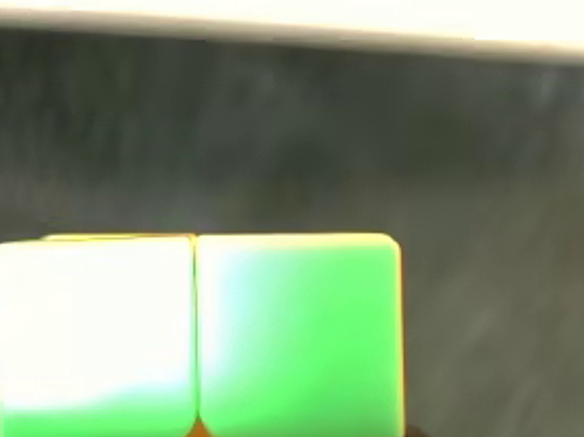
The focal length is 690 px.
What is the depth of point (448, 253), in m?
0.282
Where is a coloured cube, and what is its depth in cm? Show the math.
Pixel: (297, 290)
Edges: (198, 340), (400, 340)
Size in the image = 400 - 198 = 202 px
Physical size ≈ 2.4 cm
Depth = focal length · physical size / size in the image = 690 · 2.4 / 202 = 8.2 cm
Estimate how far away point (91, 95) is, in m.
0.278
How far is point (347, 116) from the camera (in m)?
0.292
